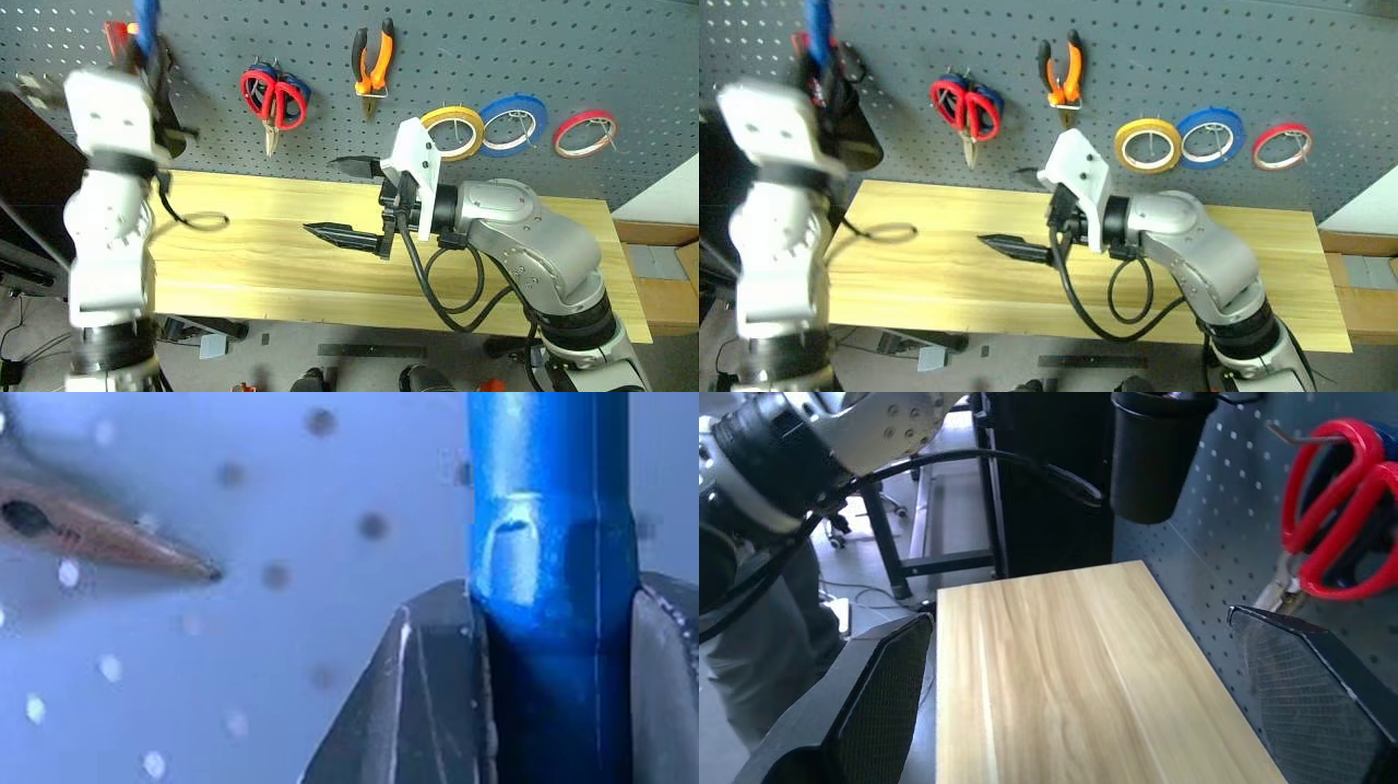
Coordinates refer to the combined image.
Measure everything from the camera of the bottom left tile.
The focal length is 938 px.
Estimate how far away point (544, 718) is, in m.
0.089
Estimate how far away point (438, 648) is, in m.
0.081
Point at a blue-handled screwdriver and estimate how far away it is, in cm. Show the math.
Location: (548, 407)
Edges: (471, 566), (637, 569)
Span in pixels = √((637 - 471)² + (569 - 566)²) = 166 px
True span ≈ 1.7 cm
Depth = focal length · true span / span in pixels = 938 · 1.7 / 166 = 9.6 cm
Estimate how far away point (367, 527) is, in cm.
20.2
